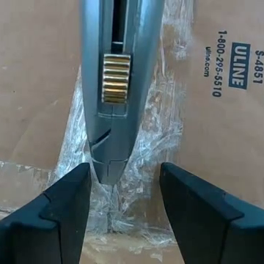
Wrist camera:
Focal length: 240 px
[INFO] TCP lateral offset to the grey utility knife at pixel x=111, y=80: Left by 0.008 meters
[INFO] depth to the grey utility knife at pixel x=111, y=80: 0.078 meters
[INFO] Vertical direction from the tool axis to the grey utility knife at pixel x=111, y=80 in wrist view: Up
